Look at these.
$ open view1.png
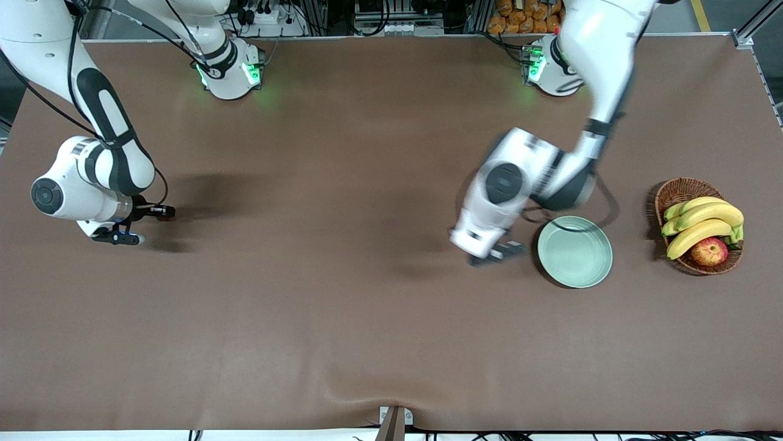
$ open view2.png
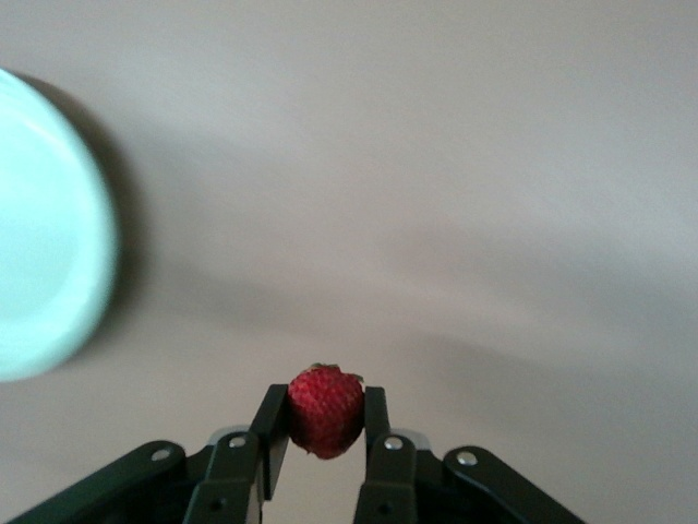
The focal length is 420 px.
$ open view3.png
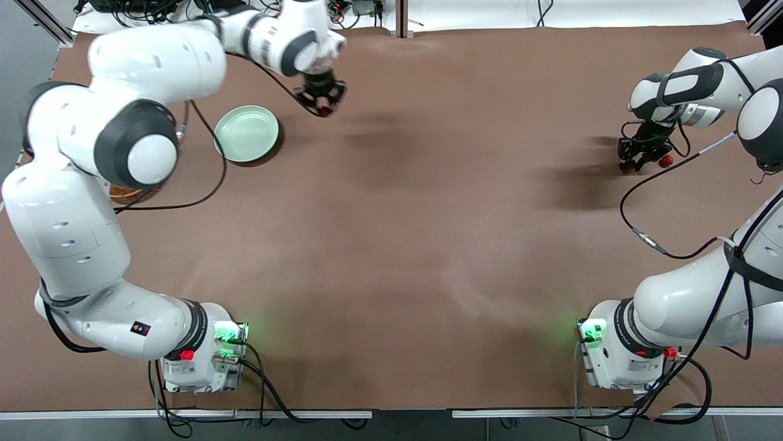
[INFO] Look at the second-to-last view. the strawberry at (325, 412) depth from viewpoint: 14.1 cm
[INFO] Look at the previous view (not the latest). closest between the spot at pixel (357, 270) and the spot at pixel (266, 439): the spot at pixel (266, 439)
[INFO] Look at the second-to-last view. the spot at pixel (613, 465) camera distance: 27.5 cm
